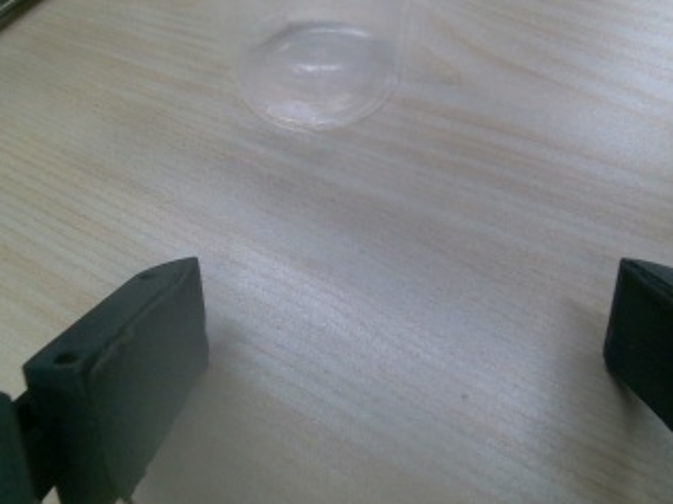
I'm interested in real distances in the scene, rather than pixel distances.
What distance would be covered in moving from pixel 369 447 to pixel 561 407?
0.138ft

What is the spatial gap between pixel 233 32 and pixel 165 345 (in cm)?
12.1

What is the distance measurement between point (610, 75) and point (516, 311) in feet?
0.295

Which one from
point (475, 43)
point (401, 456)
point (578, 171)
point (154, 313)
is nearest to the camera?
point (154, 313)

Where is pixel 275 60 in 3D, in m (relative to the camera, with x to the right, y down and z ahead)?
(-0.019, -0.061, 0.150)

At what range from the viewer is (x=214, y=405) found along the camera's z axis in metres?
0.101

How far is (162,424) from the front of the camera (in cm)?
7.7

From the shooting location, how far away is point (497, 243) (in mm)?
115

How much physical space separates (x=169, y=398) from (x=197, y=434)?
0.078 ft

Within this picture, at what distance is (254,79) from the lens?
0.147 m

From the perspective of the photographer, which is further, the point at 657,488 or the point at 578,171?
the point at 578,171

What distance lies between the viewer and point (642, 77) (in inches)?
5.51

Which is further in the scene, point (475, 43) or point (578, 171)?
point (475, 43)

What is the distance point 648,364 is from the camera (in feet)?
0.247

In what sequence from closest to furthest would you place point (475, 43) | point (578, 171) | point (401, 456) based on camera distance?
point (401, 456), point (578, 171), point (475, 43)

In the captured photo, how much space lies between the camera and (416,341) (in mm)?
105

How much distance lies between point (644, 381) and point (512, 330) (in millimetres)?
31

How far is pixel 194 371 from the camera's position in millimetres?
93

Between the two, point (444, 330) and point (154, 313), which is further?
point (444, 330)

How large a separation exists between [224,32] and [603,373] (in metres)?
0.152

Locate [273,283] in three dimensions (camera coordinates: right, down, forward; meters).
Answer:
(-0.015, 0.008, 0.114)

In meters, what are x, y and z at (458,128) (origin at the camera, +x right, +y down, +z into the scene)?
(0.036, -0.036, 0.134)

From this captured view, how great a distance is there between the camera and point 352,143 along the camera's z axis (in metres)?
0.133
